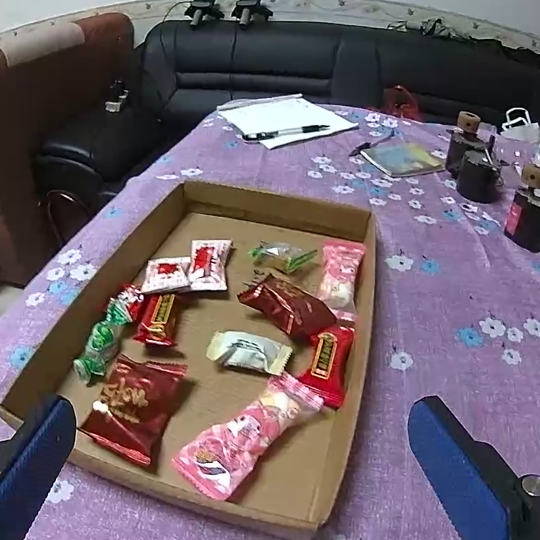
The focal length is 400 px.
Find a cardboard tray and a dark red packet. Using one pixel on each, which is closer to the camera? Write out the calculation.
Cardboard tray: at (286, 498), depth ≈ 20.8 cm
Dark red packet: at (136, 403), depth ≈ 23.5 cm
Depths: 20.8 < 23.5
Closer: cardboard tray
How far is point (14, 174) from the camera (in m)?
1.193
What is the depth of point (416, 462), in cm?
22.2
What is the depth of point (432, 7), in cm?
126.2
